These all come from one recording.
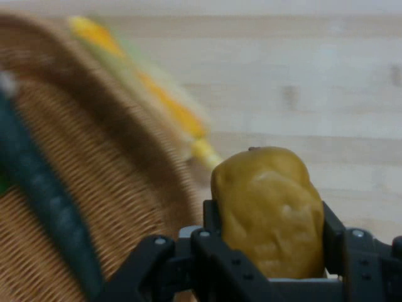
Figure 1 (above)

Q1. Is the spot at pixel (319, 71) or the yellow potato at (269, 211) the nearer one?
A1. the yellow potato at (269, 211)

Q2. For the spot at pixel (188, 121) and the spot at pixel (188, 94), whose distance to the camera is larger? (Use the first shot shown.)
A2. the spot at pixel (188, 94)

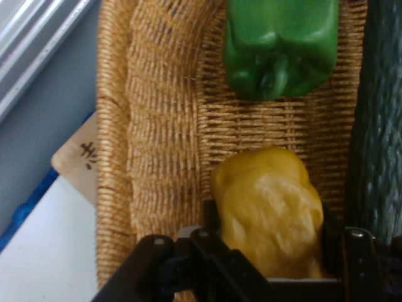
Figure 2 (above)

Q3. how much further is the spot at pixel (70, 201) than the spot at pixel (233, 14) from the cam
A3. 6.8 centimetres

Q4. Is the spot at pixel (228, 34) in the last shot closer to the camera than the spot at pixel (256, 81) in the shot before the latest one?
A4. yes

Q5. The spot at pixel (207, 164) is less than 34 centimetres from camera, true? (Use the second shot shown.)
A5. yes

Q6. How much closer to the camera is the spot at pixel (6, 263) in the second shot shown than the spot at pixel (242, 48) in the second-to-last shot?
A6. 12.2 centimetres

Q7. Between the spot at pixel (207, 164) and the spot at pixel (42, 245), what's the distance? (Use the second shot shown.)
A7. 12.3 centimetres

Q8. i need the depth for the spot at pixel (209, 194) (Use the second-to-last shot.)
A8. 35.5 centimetres

